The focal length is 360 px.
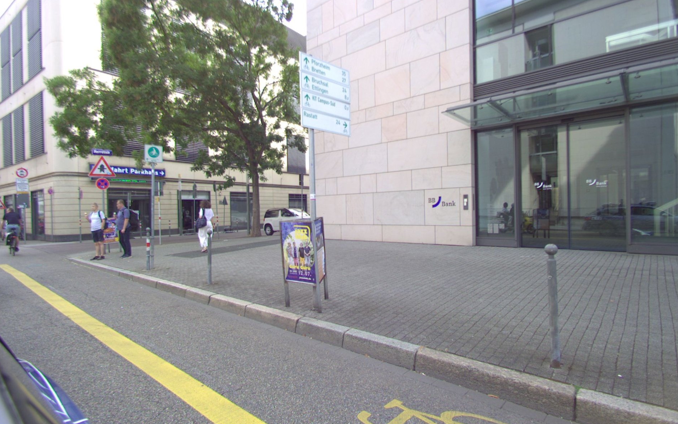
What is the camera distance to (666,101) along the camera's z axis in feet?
26.3

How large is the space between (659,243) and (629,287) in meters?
3.94

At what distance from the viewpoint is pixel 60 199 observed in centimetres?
2240

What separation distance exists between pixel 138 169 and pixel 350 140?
47.2 ft

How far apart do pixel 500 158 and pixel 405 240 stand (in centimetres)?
1879

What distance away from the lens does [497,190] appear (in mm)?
27238

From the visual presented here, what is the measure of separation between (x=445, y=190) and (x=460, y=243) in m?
1.60

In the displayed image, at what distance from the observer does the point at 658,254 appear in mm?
7858

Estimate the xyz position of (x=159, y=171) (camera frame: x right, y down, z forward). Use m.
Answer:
(-13.49, -2.93, 26.85)

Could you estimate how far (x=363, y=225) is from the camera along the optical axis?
13.0m

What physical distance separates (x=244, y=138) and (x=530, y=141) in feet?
67.8

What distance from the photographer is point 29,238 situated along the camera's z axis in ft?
84.3

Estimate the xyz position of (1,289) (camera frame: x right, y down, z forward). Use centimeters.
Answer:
(-700, 155, 737)

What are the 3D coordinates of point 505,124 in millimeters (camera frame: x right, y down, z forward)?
(4659, -2380, 10059)

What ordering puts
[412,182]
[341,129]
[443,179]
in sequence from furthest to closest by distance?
1. [412,182]
2. [443,179]
3. [341,129]

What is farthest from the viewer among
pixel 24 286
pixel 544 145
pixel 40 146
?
pixel 40 146

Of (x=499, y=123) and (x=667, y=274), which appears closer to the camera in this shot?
(x=667, y=274)

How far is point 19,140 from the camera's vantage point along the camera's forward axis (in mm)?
27014

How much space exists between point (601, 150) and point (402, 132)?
728 inches

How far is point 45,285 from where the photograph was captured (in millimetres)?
7921

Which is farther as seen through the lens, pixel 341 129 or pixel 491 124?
pixel 491 124

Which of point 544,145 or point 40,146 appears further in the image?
point 40,146

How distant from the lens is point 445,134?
10926 mm
